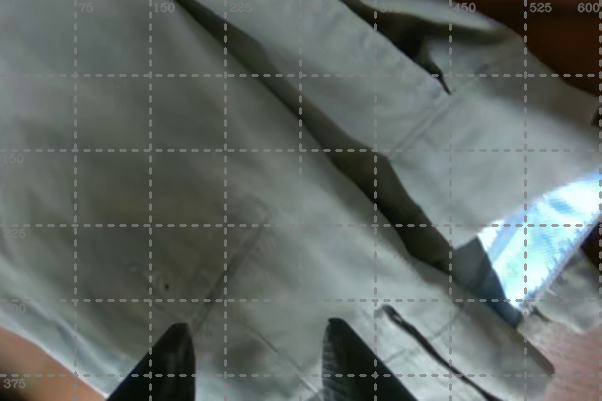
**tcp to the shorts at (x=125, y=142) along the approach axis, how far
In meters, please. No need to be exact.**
0.13 m

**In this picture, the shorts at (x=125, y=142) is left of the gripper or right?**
Left

